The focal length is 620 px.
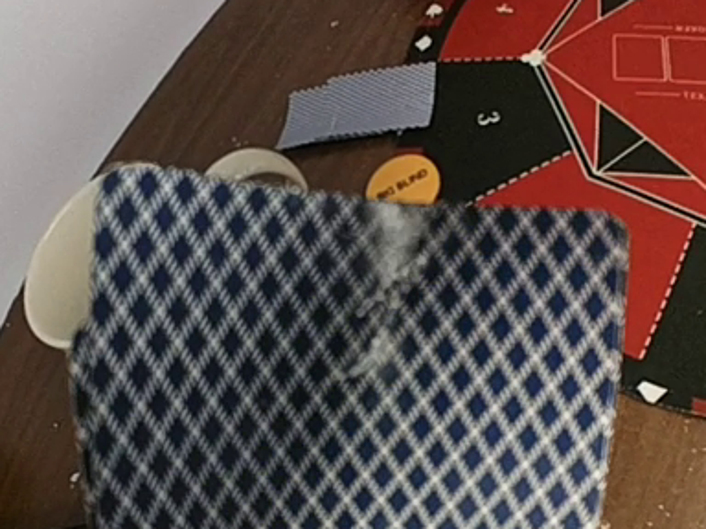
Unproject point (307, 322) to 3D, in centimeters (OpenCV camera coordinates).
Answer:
(-0.4, 0.6, 6.0)

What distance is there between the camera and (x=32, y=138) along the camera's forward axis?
1.572 feet

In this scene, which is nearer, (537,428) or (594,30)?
(537,428)

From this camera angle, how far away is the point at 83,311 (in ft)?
0.923

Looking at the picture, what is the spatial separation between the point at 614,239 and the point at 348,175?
0.353 meters

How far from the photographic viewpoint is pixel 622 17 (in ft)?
1.297

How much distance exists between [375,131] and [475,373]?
1.206 feet

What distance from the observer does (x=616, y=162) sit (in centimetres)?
33.9

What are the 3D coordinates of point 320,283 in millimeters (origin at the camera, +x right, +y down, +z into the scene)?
(-3, 2, 60)

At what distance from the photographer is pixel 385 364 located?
61 mm

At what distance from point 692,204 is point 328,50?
1.016 ft

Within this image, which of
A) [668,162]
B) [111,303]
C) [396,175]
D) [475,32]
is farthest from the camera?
[475,32]

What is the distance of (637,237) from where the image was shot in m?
0.313

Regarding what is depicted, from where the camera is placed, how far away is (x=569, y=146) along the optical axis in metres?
0.357

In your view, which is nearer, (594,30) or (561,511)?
(561,511)

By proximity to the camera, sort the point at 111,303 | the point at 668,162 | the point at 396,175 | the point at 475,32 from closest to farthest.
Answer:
the point at 111,303 < the point at 668,162 < the point at 396,175 < the point at 475,32

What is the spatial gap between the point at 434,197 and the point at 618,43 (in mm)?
178

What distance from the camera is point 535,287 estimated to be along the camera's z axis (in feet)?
0.206

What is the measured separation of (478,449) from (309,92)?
1.419 feet

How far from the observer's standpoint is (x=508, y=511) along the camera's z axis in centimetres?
6.2

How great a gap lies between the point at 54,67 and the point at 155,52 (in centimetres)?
10.7

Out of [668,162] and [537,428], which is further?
[668,162]

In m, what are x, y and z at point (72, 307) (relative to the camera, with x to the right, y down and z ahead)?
(-0.136, 0.019, 0.278)
